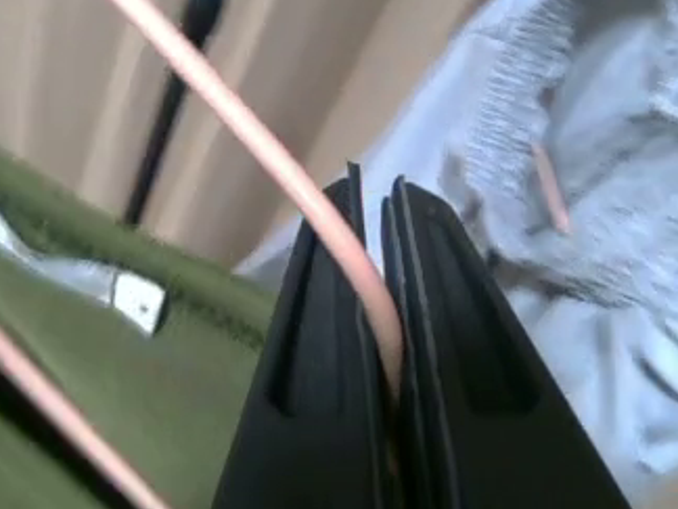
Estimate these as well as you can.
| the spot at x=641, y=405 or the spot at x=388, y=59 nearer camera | the spot at x=641, y=405 |
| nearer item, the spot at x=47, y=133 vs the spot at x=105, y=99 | the spot at x=105, y=99 |
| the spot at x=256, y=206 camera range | 1.025m |
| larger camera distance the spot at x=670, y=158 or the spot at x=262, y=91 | the spot at x=262, y=91 |
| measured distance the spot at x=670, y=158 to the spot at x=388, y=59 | 0.413m |
